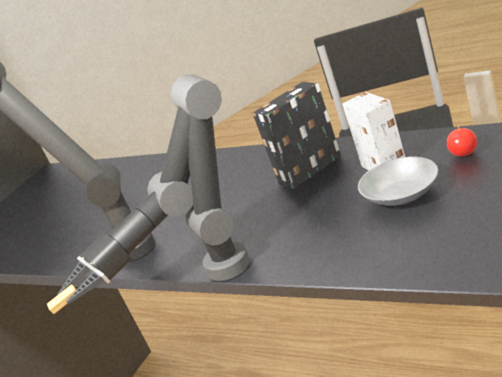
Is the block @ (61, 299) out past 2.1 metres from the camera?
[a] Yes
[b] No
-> b
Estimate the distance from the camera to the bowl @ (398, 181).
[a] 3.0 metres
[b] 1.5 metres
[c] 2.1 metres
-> b
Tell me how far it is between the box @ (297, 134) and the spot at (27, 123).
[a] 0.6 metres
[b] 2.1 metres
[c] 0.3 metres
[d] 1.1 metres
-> a
